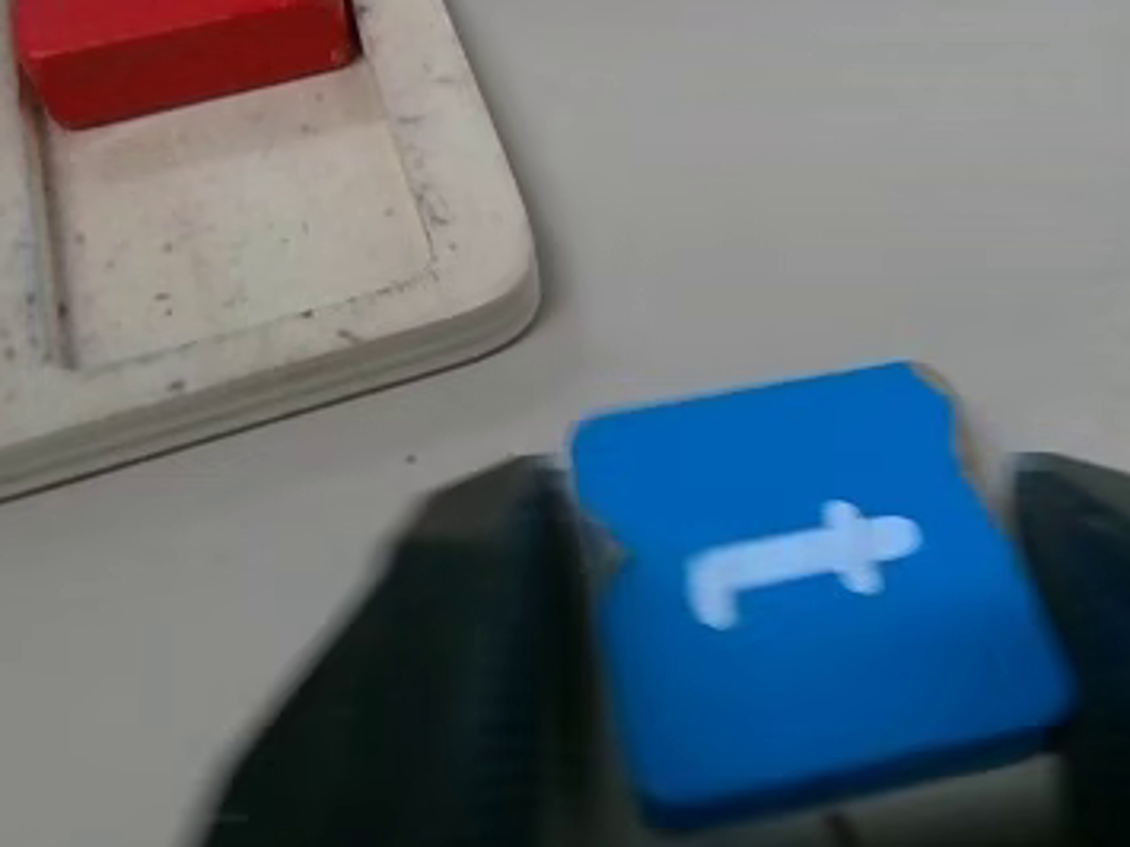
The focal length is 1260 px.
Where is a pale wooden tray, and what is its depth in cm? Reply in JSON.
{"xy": [55, 304], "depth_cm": 10.9}
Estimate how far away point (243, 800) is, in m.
0.068
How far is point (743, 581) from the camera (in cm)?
9.2
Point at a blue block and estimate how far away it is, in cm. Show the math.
Location: (819, 609)
Edges: (598, 632), (1013, 548)
Apparent size = sqrt((1013 - 598)^2 + (632 - 548)^2) = 423 px
Real size ≈ 3.1 cm
Distance = focal length * real size / apparent size = 1260 * 3.1 / 423 = 9.2 cm
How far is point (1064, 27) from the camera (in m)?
0.128
